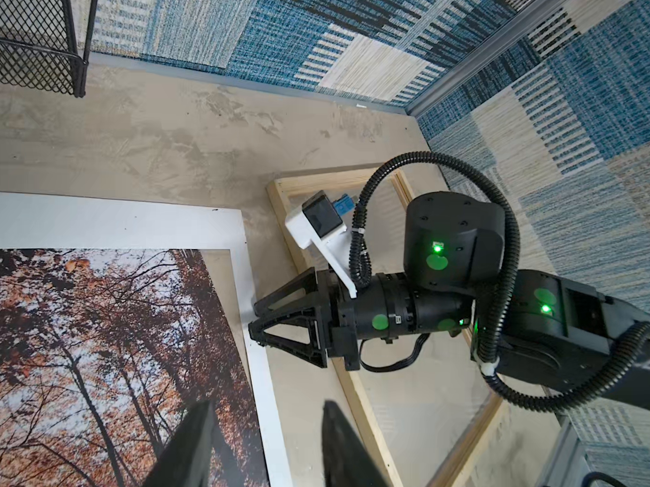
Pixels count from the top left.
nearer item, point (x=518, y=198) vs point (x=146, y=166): Point (x=146, y=166)
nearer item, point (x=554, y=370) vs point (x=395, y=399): Point (x=554, y=370)
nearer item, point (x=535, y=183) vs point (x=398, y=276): Point (x=398, y=276)
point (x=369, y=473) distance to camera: 70mm
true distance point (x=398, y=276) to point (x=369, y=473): 263mm
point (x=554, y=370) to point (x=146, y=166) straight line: 405mm
